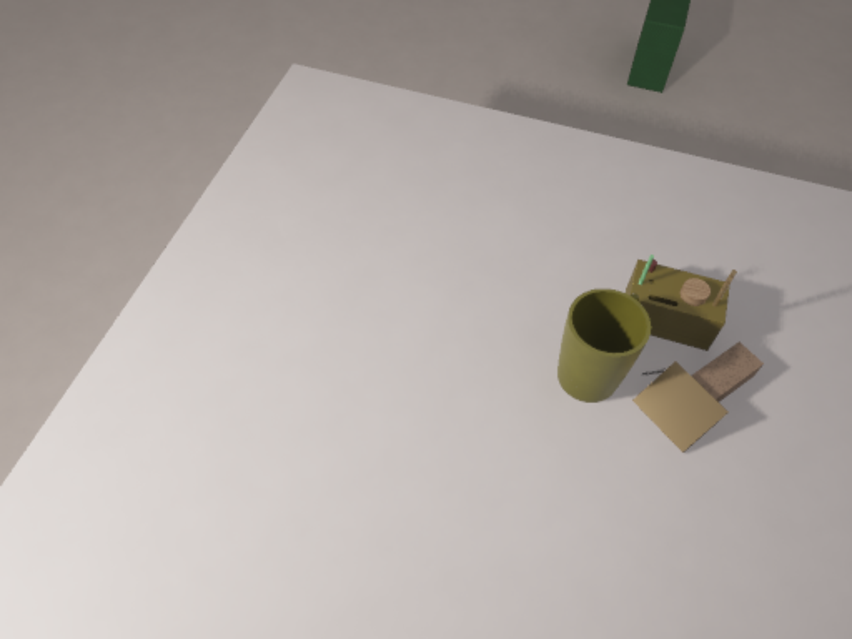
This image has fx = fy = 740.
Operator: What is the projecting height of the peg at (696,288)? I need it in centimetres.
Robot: 1.3
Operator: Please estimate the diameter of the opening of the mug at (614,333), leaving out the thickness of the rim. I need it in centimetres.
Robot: 8.6
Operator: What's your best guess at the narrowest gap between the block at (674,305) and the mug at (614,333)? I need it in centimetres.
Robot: 1.1
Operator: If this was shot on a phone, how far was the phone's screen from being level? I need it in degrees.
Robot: 34
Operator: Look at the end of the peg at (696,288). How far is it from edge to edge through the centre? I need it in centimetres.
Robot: 3.4
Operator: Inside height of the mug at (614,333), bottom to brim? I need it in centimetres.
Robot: 12.3
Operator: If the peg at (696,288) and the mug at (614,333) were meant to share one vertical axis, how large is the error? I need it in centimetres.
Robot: 15.8
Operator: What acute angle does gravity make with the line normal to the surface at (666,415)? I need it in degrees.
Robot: 32
